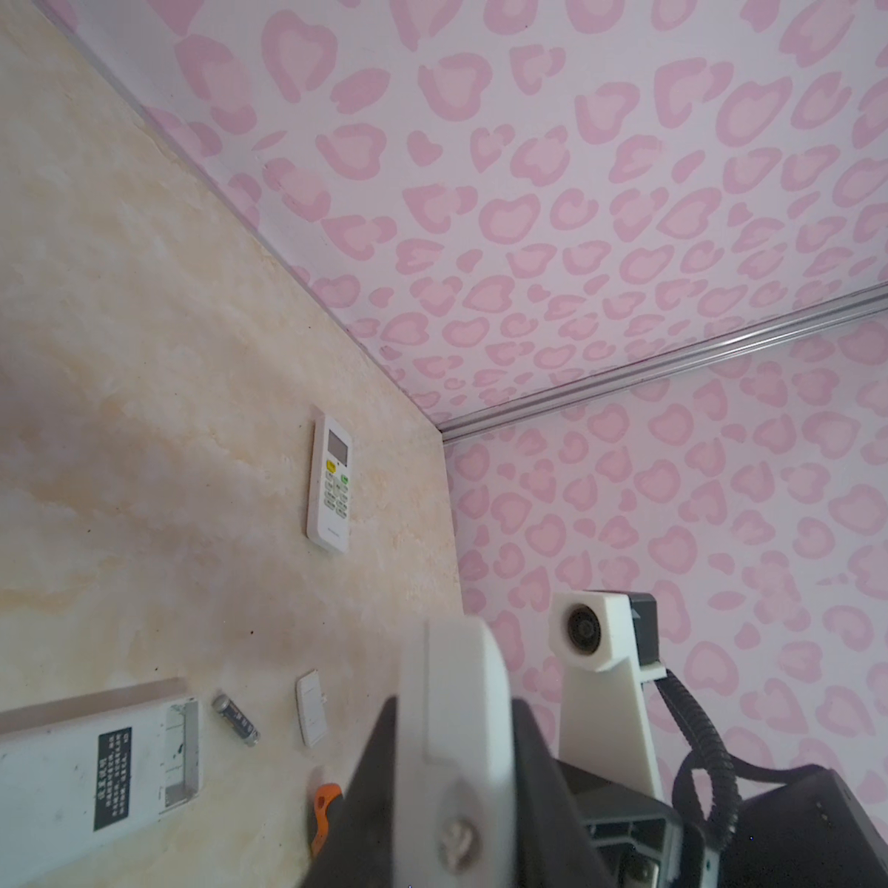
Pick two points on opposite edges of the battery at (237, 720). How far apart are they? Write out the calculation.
Physical size: about 4.2 cm
Endpoints: (216, 697), (257, 742)
Size in the image = sqrt((257 - 216)^2 + (742 - 697)^2) = 61 px
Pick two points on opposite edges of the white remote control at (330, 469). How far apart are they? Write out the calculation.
Physical size: about 13.0 cm
Endpoints: (326, 548), (333, 420)
Size in the image = sqrt((333 - 326)^2 + (548 - 420)^2) = 128 px
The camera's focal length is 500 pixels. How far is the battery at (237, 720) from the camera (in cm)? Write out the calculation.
Distance = focal length * physical size / size in the image = 500 * 4.2 / 61 = 34.4 cm
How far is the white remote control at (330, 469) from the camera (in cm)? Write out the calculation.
Distance = focal length * physical size / size in the image = 500 * 13.0 / 128 = 50.8 cm
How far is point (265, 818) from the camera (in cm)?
34.0
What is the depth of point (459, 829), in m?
0.062
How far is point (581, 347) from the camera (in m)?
0.832
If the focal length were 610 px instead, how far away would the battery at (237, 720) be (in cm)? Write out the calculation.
Distance = focal length * physical size / size in the image = 610 * 4.2 / 61 = 42.0 cm
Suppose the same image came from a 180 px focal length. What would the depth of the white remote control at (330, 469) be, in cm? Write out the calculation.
Distance = focal length * physical size / size in the image = 180 * 13.0 / 128 = 18.3 cm
